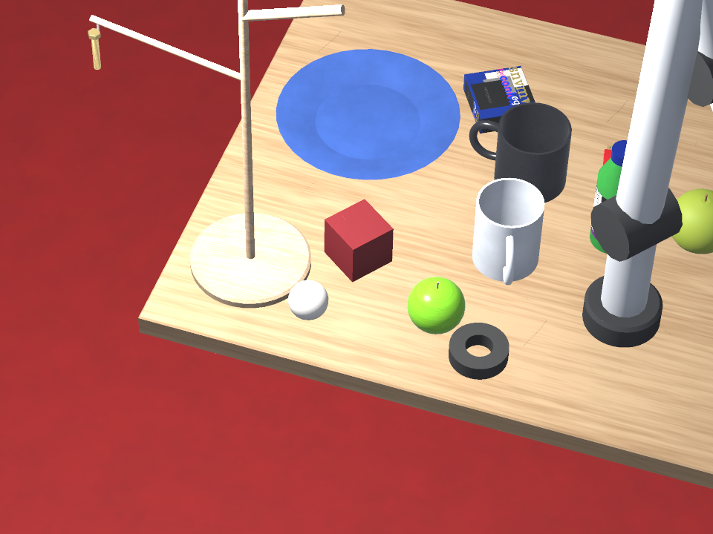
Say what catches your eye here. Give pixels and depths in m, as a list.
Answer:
- block (358,240): 2.686 m
- ball (308,300): 2.648 m

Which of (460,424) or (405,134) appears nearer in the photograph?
(405,134)

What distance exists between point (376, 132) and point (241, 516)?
78.4 cm

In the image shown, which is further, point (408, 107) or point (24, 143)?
point (24, 143)

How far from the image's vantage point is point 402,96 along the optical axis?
291.8 centimetres

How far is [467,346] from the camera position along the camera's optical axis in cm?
265.4

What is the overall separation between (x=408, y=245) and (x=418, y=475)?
2.584 ft

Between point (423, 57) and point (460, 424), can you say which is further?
point (460, 424)

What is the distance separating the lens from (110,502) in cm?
343.1

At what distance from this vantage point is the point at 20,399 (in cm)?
355.4

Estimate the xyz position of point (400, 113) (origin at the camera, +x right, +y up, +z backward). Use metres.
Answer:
(0.055, 0.192, -2.899)

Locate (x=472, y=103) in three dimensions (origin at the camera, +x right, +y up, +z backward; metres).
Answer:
(0.144, 0.203, -2.893)

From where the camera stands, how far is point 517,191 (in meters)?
2.716

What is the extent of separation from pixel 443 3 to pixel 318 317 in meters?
0.570

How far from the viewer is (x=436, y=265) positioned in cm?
274.0

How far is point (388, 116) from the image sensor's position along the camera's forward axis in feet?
9.495

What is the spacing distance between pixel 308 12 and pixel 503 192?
422 mm

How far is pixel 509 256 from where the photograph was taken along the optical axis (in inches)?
104.30
